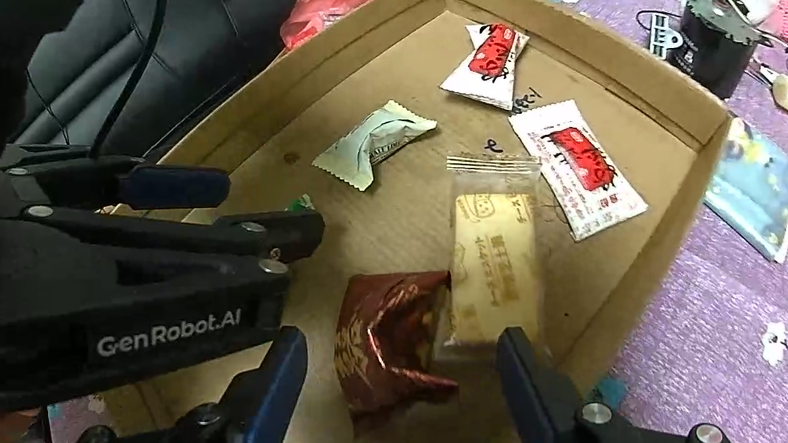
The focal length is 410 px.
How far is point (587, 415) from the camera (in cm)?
7.3
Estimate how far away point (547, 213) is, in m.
0.170
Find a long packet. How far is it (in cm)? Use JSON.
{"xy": [484, 76], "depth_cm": 19.1}
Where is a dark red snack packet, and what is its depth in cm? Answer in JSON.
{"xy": [390, 314], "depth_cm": 12.7}
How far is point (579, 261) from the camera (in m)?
0.159
